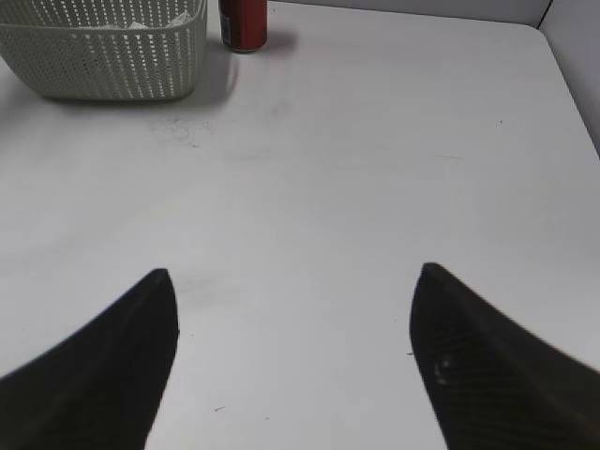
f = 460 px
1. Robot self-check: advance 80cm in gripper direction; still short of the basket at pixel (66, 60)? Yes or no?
no
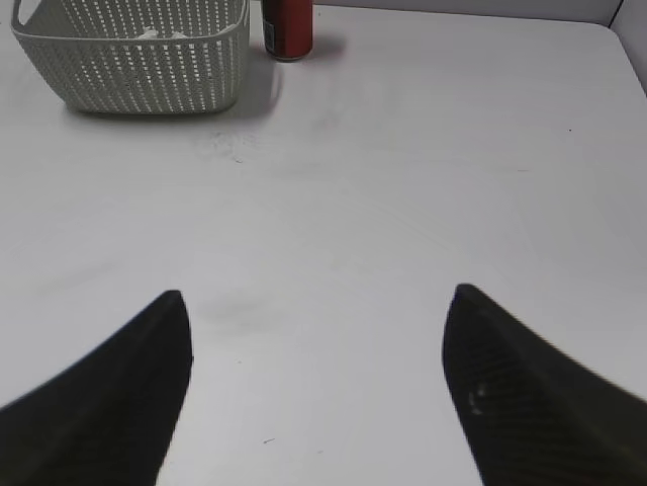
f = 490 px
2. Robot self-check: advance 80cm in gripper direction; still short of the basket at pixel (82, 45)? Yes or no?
no
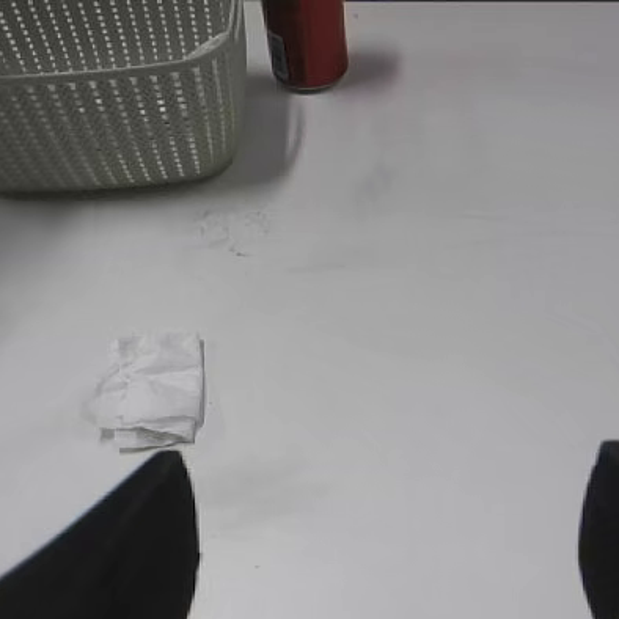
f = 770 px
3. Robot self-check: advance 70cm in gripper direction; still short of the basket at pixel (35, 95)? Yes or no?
no
